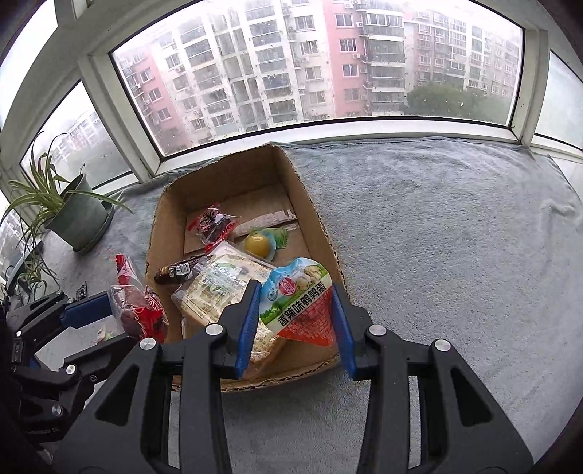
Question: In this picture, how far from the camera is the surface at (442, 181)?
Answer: 27.0 centimetres

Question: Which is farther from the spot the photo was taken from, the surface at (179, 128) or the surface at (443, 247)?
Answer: the surface at (179, 128)

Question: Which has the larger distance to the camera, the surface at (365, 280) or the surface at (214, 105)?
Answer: the surface at (214, 105)

